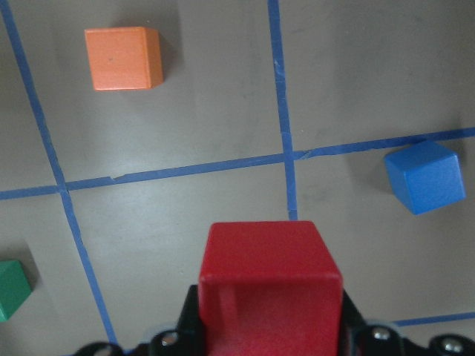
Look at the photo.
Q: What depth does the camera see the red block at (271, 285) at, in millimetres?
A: 120
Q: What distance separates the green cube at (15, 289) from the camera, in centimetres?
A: 39.1
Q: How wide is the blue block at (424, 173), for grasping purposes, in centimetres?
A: 6.5
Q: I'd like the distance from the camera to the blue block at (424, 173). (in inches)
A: 12.3
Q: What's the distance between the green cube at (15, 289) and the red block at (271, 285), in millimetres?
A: 390
